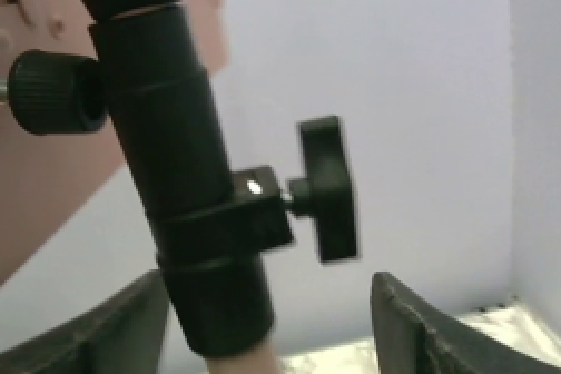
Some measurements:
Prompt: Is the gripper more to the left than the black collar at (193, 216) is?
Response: no

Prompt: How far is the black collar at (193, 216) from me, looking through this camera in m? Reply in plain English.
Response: 0.108 metres.

